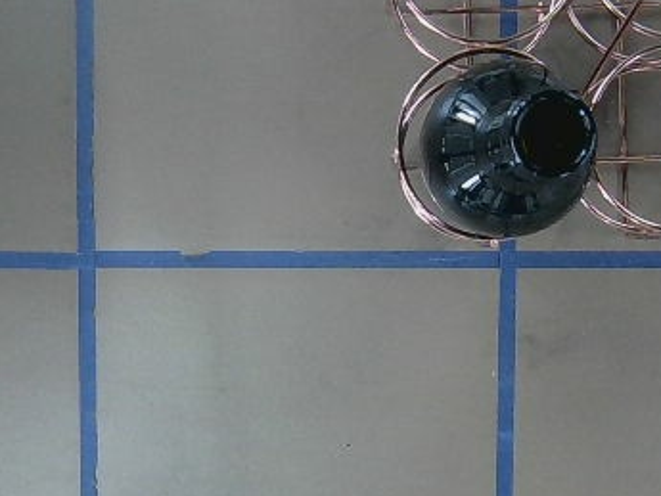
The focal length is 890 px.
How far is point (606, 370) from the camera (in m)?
0.519
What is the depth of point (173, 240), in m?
0.511
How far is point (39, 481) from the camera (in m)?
0.519
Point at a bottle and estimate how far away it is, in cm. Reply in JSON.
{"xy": [510, 136], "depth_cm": 26.0}
